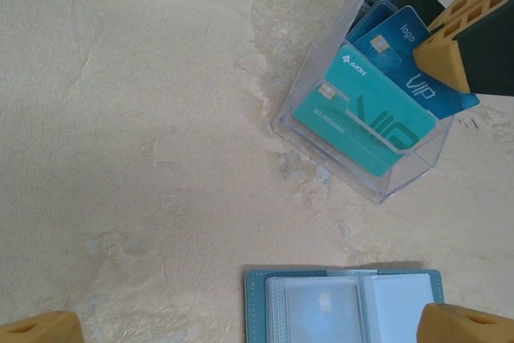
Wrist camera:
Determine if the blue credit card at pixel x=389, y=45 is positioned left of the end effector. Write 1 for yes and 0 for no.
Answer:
0
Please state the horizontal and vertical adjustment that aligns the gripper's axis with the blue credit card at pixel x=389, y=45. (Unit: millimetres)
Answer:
right: 90 mm, then up: 65 mm
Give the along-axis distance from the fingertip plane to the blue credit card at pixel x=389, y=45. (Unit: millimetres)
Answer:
around 163 mm
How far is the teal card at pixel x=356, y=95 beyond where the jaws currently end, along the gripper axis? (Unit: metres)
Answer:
around 0.152 m
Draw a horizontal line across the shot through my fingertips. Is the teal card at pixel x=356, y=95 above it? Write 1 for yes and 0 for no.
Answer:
1
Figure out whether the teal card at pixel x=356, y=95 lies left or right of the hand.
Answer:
right
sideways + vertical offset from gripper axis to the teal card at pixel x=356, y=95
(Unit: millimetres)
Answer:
right: 69 mm, then up: 36 mm
